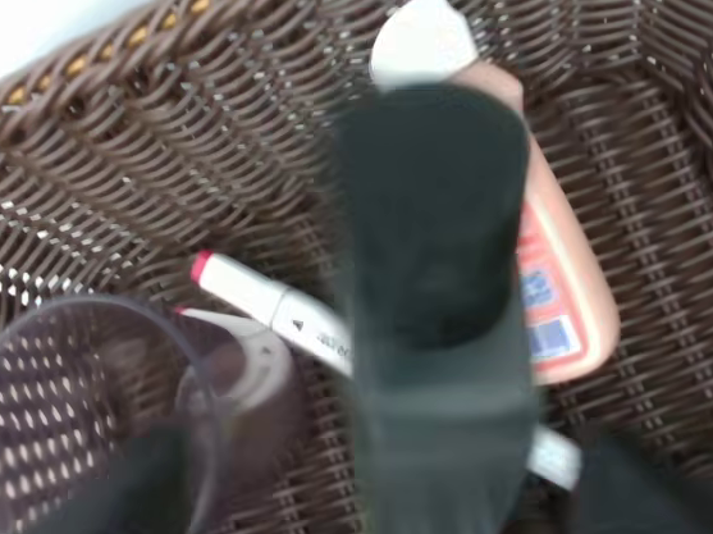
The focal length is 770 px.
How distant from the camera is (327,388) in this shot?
28.0 cm

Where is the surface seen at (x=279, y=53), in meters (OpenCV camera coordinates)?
(-0.023, -0.063, 0.229)

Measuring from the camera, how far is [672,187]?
257 millimetres

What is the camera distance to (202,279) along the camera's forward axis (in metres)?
0.285

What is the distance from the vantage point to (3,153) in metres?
0.240

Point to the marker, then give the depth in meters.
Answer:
(272,306), 0.275 meters

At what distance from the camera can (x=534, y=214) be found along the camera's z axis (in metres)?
0.220

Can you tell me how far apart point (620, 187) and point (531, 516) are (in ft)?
0.366

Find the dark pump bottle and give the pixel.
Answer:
(438,293)

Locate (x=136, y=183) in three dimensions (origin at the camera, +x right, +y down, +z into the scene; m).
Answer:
(-0.076, -0.029, 0.269)

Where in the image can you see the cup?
(74, 421)

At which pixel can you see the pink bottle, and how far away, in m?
[560, 279], 0.221 m

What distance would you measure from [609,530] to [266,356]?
170mm

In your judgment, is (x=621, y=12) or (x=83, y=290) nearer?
(x=621, y=12)

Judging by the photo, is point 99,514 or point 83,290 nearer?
point 99,514

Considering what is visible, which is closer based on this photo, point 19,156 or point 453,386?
point 453,386

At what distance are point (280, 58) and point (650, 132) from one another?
125mm

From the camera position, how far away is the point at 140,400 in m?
0.295

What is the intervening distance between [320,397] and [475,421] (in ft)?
0.382

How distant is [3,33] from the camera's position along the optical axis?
0.281m

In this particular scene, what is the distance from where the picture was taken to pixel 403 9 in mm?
222
